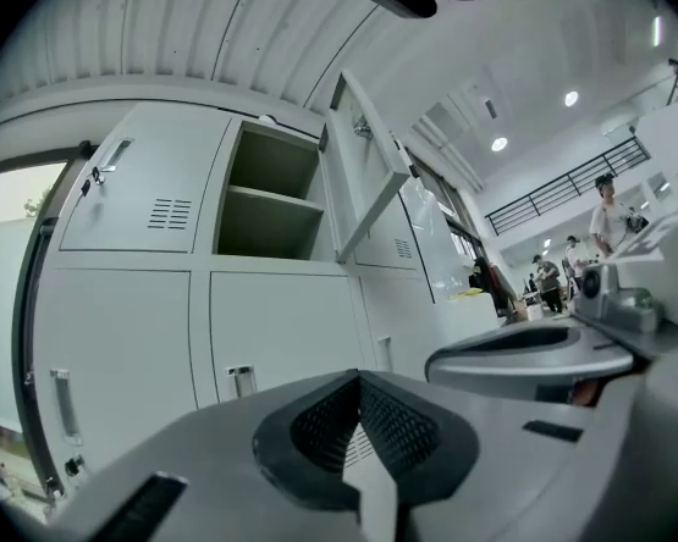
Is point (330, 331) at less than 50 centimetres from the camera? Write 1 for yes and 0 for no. 1
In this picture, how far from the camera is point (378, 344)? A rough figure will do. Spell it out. thirty-eight centimetres
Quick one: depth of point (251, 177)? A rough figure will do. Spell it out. sixty-one centimetres
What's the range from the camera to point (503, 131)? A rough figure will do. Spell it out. three hundred twenty-two centimetres
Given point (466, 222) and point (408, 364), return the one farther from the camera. point (466, 222)
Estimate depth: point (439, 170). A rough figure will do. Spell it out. four hundred forty-nine centimetres
